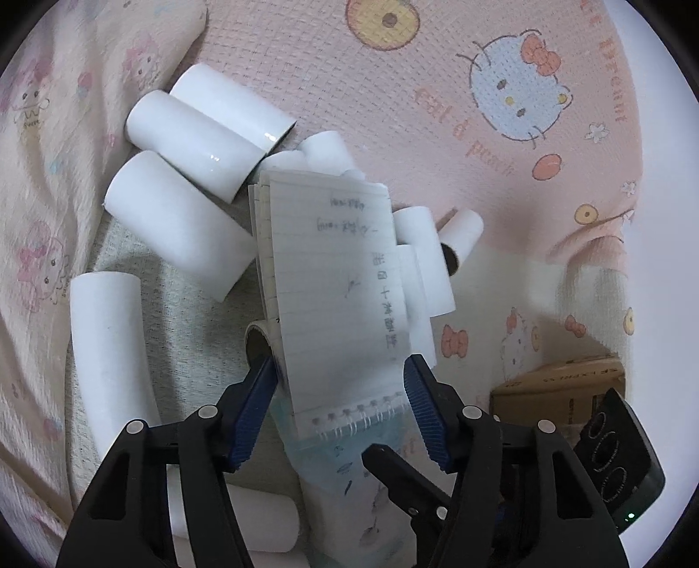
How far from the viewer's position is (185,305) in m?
0.138

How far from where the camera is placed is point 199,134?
4.95 inches

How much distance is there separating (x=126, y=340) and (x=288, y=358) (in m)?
0.080

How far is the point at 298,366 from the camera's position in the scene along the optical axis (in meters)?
0.099

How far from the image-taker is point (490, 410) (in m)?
0.294

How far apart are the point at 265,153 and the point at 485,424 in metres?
0.180

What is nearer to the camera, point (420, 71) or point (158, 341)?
point (158, 341)

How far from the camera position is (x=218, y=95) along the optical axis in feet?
0.436

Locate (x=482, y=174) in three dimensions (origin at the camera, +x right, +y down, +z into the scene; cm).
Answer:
(19.5, -16.3, 31.7)

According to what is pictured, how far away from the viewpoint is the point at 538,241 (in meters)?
0.451

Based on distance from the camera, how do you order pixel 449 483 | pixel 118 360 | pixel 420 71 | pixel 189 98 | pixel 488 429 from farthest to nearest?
pixel 449 483
pixel 420 71
pixel 189 98
pixel 118 360
pixel 488 429

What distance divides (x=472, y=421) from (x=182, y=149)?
191 mm

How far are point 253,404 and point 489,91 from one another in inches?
13.97

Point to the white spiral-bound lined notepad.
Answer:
(337, 288)

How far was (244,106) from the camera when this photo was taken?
0.468 ft

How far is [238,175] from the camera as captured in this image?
0.478 ft

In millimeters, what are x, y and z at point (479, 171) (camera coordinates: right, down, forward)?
(187, -165, 311)
